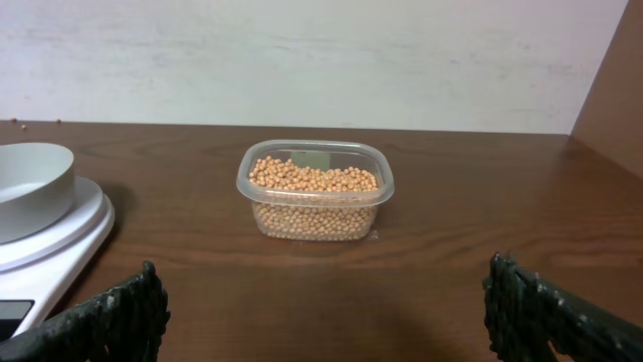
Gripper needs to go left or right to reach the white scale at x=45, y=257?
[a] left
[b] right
[a] left
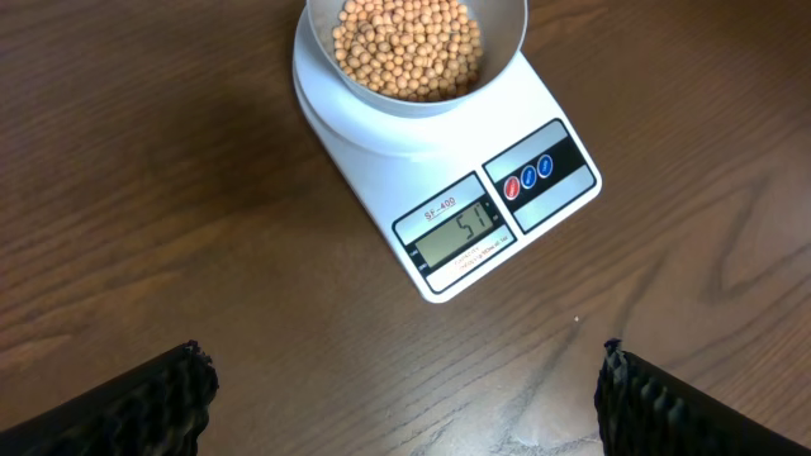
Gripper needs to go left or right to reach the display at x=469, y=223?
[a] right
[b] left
[a] right
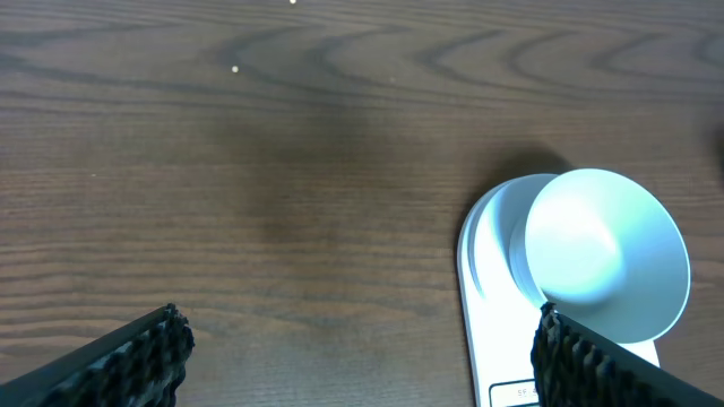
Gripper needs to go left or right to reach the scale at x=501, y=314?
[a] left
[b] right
[b] right
